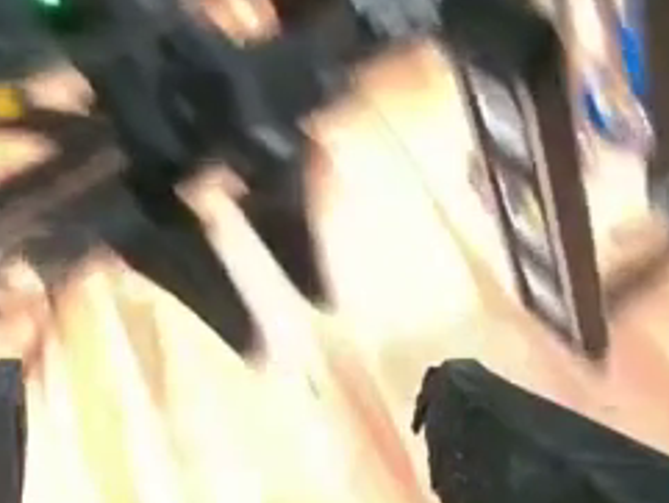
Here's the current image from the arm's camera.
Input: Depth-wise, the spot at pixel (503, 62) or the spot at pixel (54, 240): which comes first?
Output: The spot at pixel (503, 62)
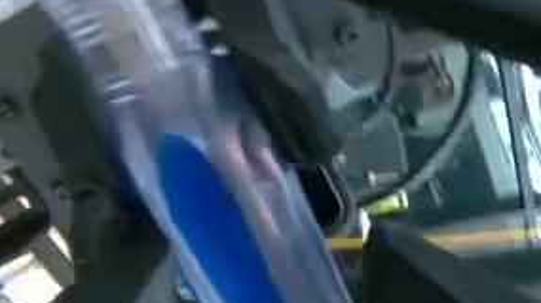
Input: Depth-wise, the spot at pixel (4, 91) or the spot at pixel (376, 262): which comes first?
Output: The spot at pixel (376, 262)
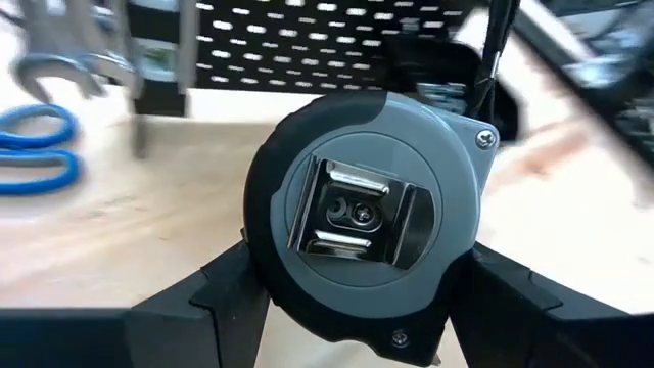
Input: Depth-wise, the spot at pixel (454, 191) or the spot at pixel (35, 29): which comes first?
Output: The spot at pixel (454, 191)
